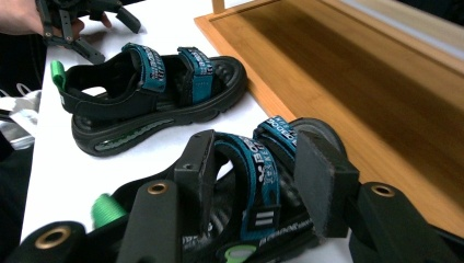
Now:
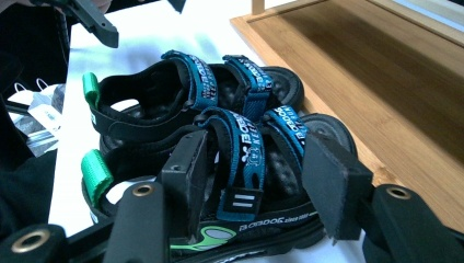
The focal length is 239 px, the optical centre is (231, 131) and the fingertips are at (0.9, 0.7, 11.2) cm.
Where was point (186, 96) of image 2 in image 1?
[139, 78]
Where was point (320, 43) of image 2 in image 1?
[270, 36]
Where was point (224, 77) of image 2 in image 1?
[181, 67]
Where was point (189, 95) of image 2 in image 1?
[141, 78]
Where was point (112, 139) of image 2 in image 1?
[81, 119]
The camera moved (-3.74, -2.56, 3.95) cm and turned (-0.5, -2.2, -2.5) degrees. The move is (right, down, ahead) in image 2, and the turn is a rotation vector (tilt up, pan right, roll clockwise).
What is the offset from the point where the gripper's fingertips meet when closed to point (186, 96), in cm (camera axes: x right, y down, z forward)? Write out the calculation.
In image 1: (139, 78)
Lens distortion: small
Corrected for the turn = (139, 78) rotated by (0.5, 2.2, 2.5) degrees = (152, 73)
Disparity in x = 152 - 186 = -34 px
Pixels from centre = 152 - 231 = -79 px
Depth = (focal length * move right - pixels from centre * move ahead) / disparity = (239 * (-3.74) - (-79) * 3.95) / (-34) = (-893.86 - (-312.05)) / (-34) = -581.81 / (-34) = 17.1 cm
Right of the camera = (x - centre x) * depth / focal length = (186 - 231) * 17.1 / 239 = -3.2 cm
Down from the camera = (y - centre y) * depth / focal length = (96 - 131) * 17.1 / 239 = -2.5 cm
Offset = (right, down, depth) - fingertips = (-3.2, -2.5, 17.1) - (0.9, 0.7, 11.2) = (-4.1, -3.2, 5.9) cm
Between the fingers? no
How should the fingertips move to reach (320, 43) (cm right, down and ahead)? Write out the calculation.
In image 1: (270, 36)
Lens distortion: small
Corrected for the turn = (270, 36) rotated by (0.5, 2.2, 2.5) degrees = (284, 35)
Disparity in x = 284 - 320 = -36 px
Pixels from centre = 284 - 231 = 53 px
Depth = (focal length * move right - pixels from centre * move ahead) / disparity = (239 * (-3.74) - 53 * 3.95) / (-36) = (-893.86 - 209.35) / (-36) = -1103.21 / (-36) = 30.6 cm
Right of the camera = (x - centre x) * depth / focal length = (320 - 231) * 30.6 / 239 = 11.4 cm
Down from the camera = (y - centre y) * depth / focal length = (43 - 131) * 30.6 / 239 = -11.3 cm
Offset = (right, down, depth) - fingertips = (11.4, -11.3, 30.6) - (0.9, 0.7, 11.2) = (10.5, -12.0, 19.4) cm
Between the fingers? no
